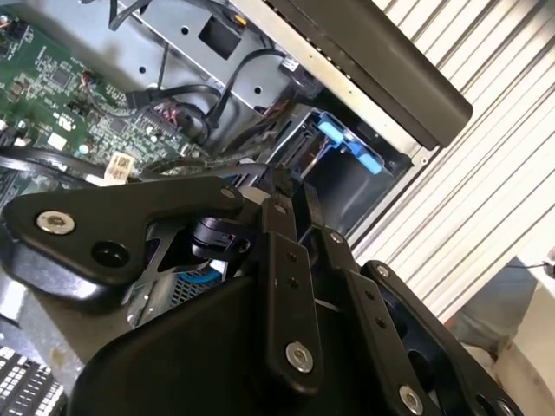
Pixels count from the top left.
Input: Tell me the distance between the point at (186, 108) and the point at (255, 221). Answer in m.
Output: 0.230 m.
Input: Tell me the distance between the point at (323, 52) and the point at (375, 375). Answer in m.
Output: 0.156 m.
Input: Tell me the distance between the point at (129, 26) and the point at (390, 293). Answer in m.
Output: 0.315 m.
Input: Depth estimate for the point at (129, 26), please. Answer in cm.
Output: 30.0 cm.
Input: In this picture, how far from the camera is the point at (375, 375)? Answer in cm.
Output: 6.8 cm.
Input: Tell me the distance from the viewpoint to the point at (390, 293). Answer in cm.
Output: 10.7 cm.
